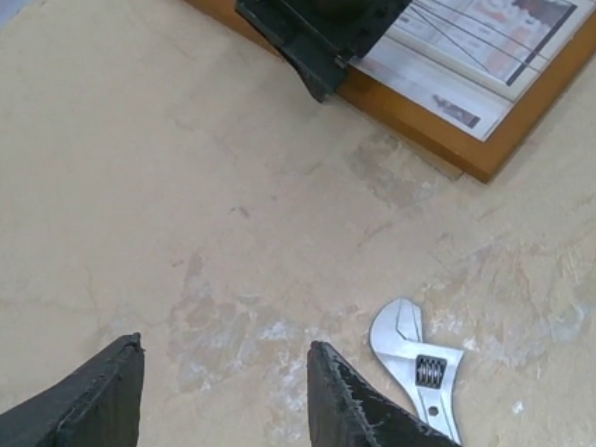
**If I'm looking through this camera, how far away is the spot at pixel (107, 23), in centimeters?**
62.2 cm

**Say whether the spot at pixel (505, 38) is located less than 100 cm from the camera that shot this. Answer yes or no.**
Yes

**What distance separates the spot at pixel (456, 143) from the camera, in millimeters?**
498 mm

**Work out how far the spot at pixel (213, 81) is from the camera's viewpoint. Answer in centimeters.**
57.2 cm

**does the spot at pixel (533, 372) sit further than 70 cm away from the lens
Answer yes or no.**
No

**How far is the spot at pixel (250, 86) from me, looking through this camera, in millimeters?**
564 mm

